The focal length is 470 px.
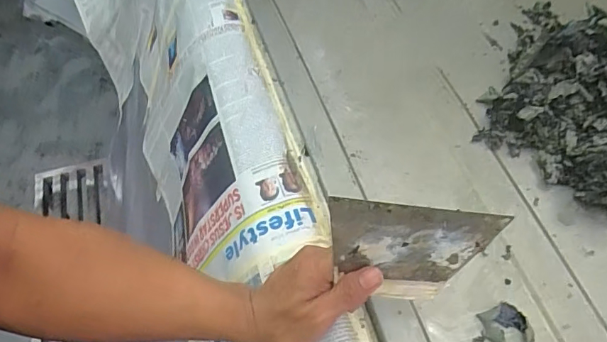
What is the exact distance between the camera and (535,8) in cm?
64.9

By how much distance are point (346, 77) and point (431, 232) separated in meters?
0.287

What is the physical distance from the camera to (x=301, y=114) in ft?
1.874

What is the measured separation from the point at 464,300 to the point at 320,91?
29.5 centimetres

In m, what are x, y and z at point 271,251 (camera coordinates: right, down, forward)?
(-0.033, 0.082, 0.474)

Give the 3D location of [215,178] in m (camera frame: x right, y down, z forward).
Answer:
(-0.104, 0.009, 0.557)

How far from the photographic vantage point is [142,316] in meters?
0.365

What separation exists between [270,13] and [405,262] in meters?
0.440

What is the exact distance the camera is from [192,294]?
0.375 metres

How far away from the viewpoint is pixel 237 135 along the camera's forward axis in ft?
1.820

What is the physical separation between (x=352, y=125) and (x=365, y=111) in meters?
0.027

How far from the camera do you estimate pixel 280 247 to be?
471 millimetres

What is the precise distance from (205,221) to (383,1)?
0.389 metres

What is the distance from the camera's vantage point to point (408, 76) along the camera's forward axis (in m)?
0.564

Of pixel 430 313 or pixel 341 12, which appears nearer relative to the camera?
pixel 430 313

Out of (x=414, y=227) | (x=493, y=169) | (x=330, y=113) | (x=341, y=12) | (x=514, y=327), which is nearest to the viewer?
(x=414, y=227)

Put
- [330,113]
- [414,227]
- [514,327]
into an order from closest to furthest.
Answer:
[414,227], [514,327], [330,113]

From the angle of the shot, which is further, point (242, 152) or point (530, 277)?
point (242, 152)

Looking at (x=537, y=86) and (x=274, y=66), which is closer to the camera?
(x=537, y=86)

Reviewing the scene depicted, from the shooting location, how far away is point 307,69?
60.1 cm

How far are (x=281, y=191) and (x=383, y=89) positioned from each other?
0.586 feet

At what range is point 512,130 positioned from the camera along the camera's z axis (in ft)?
1.735

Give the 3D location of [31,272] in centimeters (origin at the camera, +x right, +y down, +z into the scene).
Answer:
(-19.1, 7.1, 32.8)
